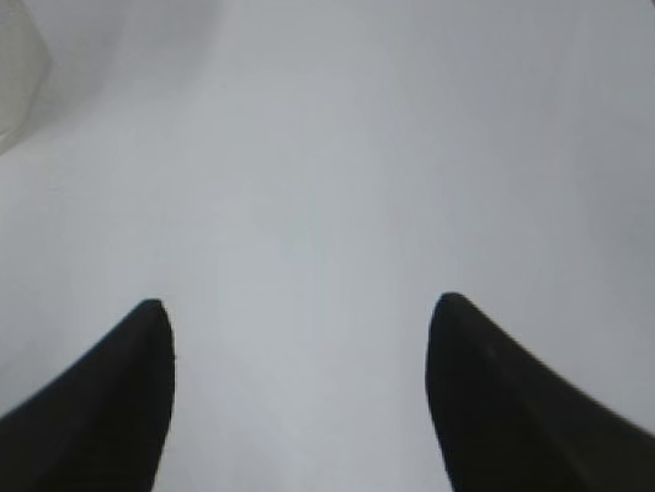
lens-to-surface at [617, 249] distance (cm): 37.7
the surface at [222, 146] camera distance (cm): 41.8
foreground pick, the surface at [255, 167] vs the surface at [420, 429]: surface at [420, 429]
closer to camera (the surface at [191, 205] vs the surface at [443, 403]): surface at [443, 403]
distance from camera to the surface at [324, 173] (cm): 40.6
